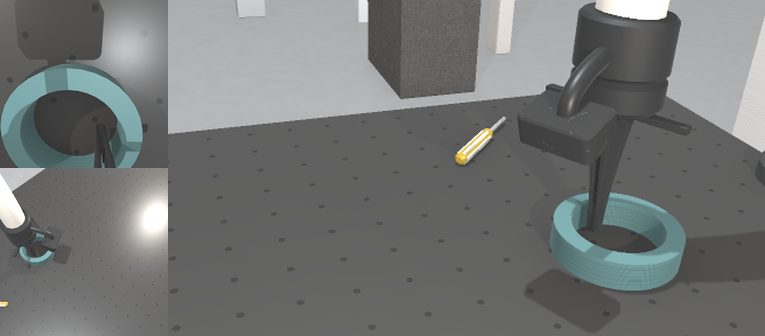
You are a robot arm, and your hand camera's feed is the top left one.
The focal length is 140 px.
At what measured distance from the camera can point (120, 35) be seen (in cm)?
10.6

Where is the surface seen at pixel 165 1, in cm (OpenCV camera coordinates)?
(5.7, -5.8, 9.7)

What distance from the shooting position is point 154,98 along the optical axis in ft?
0.38

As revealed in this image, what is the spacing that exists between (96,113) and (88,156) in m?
0.04

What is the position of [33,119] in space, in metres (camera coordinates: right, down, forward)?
(-0.046, 0.033, 0.132)

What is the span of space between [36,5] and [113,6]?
0.183 ft

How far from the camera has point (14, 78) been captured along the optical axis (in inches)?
4.82

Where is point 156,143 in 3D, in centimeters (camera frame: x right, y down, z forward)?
(6.7, 5.5, 12.9)

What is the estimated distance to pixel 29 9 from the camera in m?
0.11

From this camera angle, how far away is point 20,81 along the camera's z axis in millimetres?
123

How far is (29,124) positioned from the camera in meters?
0.12

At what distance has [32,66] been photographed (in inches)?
4.66

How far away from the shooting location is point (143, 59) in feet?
0.36

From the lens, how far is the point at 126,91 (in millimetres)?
117
